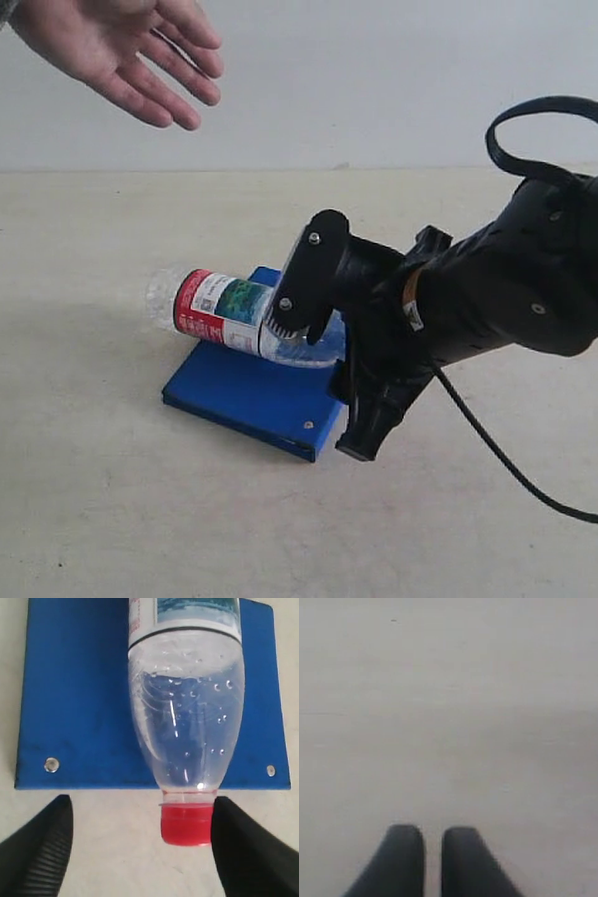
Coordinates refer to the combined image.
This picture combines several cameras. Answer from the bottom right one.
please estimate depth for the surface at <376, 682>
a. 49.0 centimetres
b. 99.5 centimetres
a. 49.0 centimetres
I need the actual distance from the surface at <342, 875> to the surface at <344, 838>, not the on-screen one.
2.6 centimetres
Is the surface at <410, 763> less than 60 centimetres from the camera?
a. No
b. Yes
b. Yes
